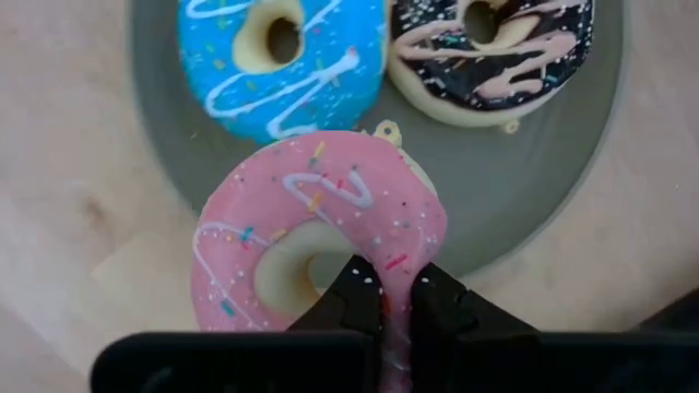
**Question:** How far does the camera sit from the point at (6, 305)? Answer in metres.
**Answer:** 0.186

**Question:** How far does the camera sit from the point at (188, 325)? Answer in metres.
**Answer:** 0.191

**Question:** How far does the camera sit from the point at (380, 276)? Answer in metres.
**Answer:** 0.083

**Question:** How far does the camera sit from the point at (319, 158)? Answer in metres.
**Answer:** 0.089

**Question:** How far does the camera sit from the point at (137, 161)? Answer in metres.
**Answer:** 0.172

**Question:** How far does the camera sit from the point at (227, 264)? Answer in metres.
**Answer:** 0.094

